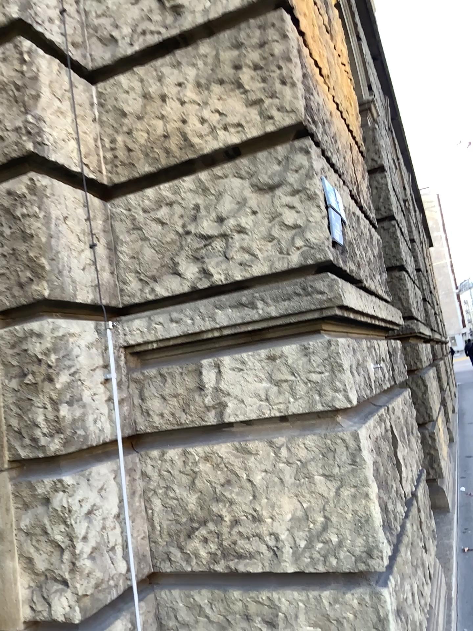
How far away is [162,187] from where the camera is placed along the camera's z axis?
2.07 meters

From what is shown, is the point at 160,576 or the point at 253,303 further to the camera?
the point at 160,576

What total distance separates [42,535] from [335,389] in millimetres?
1064

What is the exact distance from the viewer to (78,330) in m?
1.83

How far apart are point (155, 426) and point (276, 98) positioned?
1.29 meters

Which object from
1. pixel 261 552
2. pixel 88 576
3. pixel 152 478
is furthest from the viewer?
pixel 152 478

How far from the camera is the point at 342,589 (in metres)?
1.73

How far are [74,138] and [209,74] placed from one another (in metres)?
0.58

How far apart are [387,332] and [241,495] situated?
4.23ft

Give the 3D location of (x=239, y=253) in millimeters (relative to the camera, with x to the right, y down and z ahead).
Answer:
(13, -201, 1922)

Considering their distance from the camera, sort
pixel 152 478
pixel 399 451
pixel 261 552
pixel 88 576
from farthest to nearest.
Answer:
pixel 399 451, pixel 152 478, pixel 261 552, pixel 88 576

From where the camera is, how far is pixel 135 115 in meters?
2.12

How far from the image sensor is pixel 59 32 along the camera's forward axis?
2.13 meters

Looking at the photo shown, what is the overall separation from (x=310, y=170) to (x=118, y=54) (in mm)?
987

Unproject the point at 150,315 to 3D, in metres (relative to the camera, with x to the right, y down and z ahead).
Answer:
(-0.33, 0.03, 2.03)

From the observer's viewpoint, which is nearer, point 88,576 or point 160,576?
point 88,576

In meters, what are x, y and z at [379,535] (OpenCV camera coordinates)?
(0.47, 0.74, 1.71)

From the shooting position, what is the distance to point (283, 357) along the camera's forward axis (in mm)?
1817

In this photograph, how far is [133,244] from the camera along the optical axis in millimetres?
2109

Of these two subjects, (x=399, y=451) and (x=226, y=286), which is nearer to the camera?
(x=226, y=286)

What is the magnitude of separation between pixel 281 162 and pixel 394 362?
1435 mm

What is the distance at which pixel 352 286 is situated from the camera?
6.57ft

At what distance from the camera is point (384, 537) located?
6.80 feet
